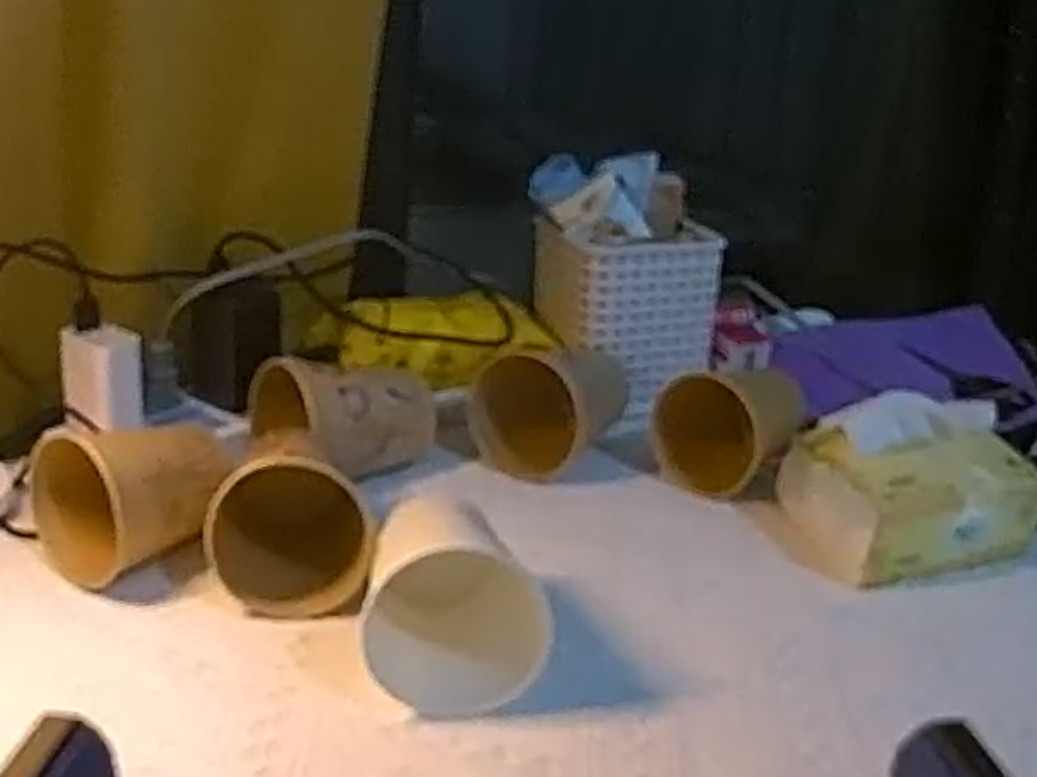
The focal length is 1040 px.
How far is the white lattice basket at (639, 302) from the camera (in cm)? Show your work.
True size ≈ 10.8 cm
Edges: (544, 318), (712, 326)
Size in pixels = sqrt((712 - 544)^2 + (326 - 318)^2) = 168 px
Depth = focal length * true size / size in pixels = 1040 * 10.8 / 168 = 66.9 cm
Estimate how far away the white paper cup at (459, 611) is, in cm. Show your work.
True size ≈ 7.1 cm
Edges: (370, 592), (553, 631)
Size in pixels = sqrt((553 - 370)^2 + (631 - 592)^2) = 187 px
Depth = focal length * true size / size in pixels = 1040 * 7.1 / 187 = 39.5 cm
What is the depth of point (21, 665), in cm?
39.3
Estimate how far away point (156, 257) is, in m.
0.553
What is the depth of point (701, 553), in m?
0.517
